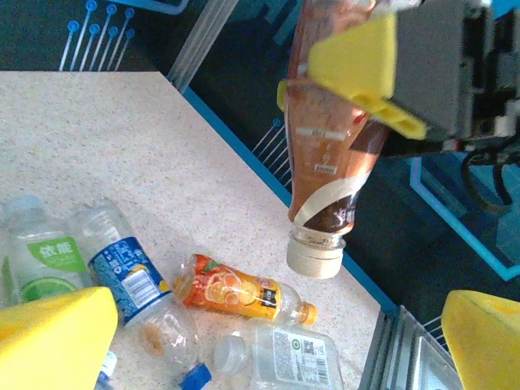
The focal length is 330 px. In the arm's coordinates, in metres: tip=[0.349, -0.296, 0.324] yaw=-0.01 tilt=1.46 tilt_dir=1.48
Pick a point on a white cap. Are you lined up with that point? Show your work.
White cap: at (309, 261)
Where the gripper would land, going straight down: below the picture
Offset right in the picture ~ 0.048 m
Offset up in the picture ~ 0.071 m
Picture right, in the arm's axes = (cos(yaw), sin(yaw)) = (cos(-0.01), sin(-0.01)) = (1.000, -0.010)
Picture up, in the arm's axes = (-sin(yaw), cos(yaw)) = (0.010, 1.000)
Move = offset right * picture right + offset up * picture up = 0.048 * (1.000, -0.010) + 0.071 * (0.010, 1.000) = (0.049, 0.071) m
Target = tip + move = (0.349, -0.296) + (0.049, 0.071) = (0.398, -0.225) m
Length of the move = sqrt(0.049**2 + 0.071**2) = 0.086 m
Lined up (within 0.02 m)? 0.086 >= 0.02, so no
